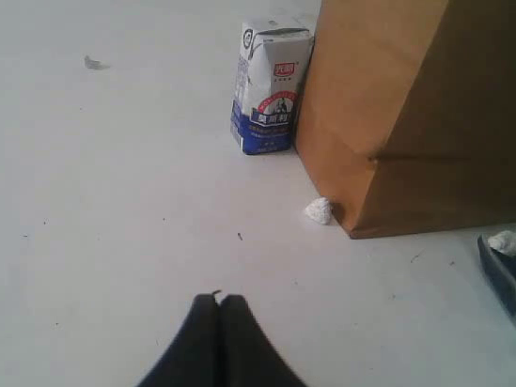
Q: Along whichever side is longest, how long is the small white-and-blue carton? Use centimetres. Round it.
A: 11
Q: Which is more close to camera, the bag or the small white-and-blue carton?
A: bag
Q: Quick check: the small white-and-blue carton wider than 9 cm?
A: No
